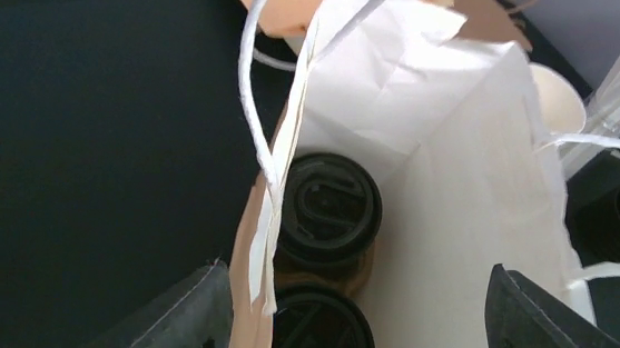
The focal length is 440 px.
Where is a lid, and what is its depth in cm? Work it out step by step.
Location: (332, 198)
Opposite edges: (326, 263), (338, 156)
Size in the image = sqrt((338 - 326)**2 + (263 - 156)**2) = 108 px
True size ~ 8.0 cm
Depth = focal length * true size / size in the image = 440 * 8.0 / 108 = 32.6 cm
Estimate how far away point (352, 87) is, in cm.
30.1
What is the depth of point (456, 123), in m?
0.298
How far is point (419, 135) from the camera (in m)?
0.334
